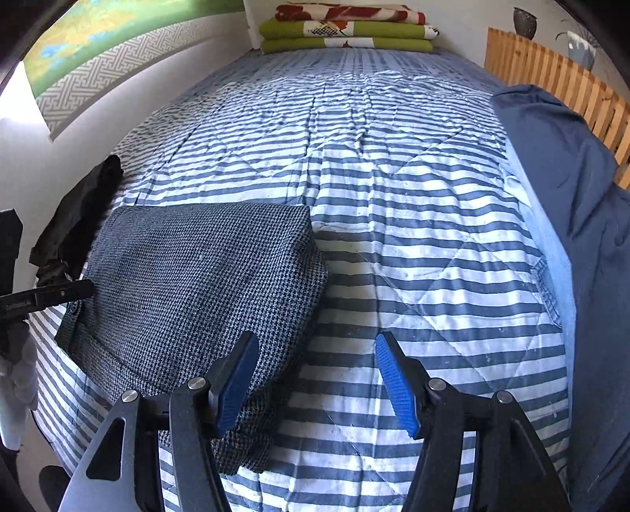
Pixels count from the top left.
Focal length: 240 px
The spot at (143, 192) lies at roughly 31 centimetres from the camera.
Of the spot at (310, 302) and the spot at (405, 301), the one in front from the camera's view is the spot at (310, 302).
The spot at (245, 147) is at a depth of 32 centimetres.
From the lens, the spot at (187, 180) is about 31 centimetres away.
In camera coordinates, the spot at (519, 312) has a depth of 16 centimetres.
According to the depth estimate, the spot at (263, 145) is 32 centimetres from the camera.
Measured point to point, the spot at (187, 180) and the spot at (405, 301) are 33 centimetres apart.
